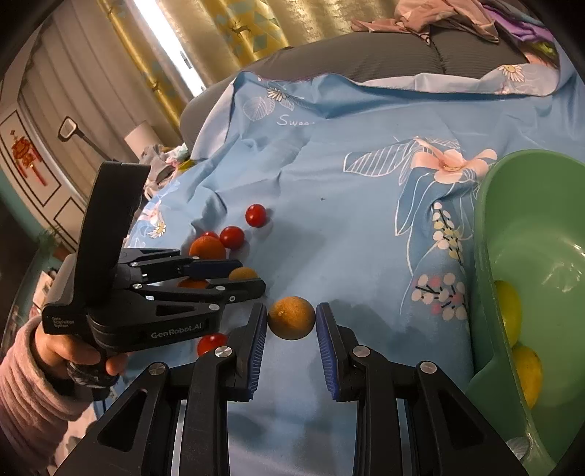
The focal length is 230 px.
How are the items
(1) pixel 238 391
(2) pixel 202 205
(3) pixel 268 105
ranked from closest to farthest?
(1) pixel 238 391, (2) pixel 202 205, (3) pixel 268 105

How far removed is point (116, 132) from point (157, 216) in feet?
4.011

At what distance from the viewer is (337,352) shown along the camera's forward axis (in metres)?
0.078

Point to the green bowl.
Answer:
(486, 256)

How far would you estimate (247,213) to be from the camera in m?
0.263

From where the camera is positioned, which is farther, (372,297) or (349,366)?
(372,297)

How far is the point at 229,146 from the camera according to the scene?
0.493 meters

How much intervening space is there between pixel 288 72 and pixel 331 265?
1.566ft

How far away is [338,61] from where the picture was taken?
1.190 feet

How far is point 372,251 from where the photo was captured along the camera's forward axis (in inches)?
7.19

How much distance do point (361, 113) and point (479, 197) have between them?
41.3 centimetres

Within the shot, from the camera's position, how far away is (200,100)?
539mm

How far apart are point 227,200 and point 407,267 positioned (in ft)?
0.832

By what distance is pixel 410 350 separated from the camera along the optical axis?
0.354 feet

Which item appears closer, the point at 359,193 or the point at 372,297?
the point at 372,297

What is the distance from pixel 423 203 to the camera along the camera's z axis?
6.29 inches

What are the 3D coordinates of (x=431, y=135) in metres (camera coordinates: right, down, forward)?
(0.198, -0.163, 0.242)

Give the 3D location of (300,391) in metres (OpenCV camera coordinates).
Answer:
(0.006, 0.094, 0.130)

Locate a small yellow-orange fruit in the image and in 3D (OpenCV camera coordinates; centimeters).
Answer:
[291, 318], at (0.0, 3.5, 11.4)
